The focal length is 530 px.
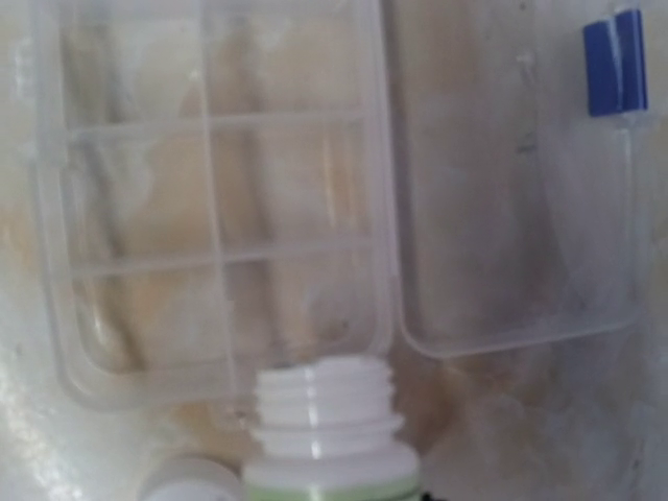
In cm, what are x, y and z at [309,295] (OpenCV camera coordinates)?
(-0.4, 1.0, 11.7)

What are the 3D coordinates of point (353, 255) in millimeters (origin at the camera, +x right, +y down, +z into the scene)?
(5, 1, 118)

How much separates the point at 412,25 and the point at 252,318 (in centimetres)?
7.6

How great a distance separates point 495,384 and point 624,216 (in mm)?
60

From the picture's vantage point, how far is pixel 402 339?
124mm

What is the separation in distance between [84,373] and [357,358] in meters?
0.063

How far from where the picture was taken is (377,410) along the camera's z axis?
0.079 meters

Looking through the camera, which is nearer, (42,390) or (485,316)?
(42,390)

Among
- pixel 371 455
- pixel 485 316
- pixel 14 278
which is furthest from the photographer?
pixel 485 316

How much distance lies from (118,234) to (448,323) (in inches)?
3.07

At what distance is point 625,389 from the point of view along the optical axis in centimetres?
14.6

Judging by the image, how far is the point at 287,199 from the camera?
0.113m

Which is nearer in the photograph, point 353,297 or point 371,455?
point 371,455

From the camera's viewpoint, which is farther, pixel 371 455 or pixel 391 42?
pixel 391 42

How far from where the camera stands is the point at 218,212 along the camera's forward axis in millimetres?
110

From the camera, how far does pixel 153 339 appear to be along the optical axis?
109 millimetres

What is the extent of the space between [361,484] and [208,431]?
0.175ft

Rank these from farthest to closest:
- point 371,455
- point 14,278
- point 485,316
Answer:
1. point 485,316
2. point 14,278
3. point 371,455

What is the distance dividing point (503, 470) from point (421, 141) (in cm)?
9.1

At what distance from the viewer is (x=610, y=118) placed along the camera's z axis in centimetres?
13.4

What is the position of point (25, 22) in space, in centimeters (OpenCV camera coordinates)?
(-6.2, -4.7, 9.5)

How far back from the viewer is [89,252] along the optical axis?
0.104 meters

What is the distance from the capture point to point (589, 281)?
0.449ft
